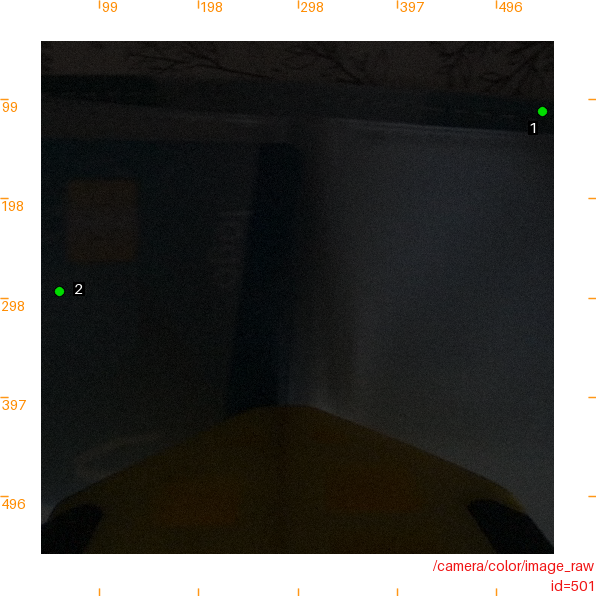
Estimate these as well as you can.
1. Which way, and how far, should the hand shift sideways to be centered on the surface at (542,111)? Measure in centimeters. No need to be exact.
3 cm right
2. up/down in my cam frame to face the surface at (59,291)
up
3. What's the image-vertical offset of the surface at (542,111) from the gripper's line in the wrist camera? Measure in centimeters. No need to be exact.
5 cm up
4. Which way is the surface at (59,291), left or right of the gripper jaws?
left
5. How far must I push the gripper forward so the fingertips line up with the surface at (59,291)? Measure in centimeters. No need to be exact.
1 cm
